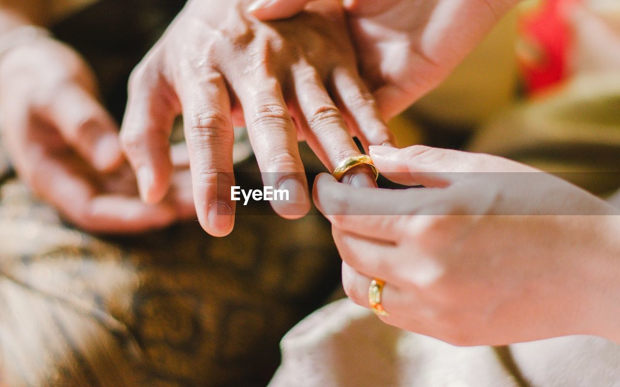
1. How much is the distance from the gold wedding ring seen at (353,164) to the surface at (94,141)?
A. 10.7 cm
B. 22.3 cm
B. 22.3 cm
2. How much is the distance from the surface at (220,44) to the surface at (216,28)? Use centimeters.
1.9 cm.
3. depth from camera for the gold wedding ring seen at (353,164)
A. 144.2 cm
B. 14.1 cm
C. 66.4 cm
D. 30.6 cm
D. 30.6 cm
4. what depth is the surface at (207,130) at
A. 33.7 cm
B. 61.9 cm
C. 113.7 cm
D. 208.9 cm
A. 33.7 cm
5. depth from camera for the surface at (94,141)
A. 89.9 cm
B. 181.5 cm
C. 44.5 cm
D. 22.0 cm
C. 44.5 cm
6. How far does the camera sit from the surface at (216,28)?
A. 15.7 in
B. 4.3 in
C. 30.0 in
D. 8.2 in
A. 15.7 in
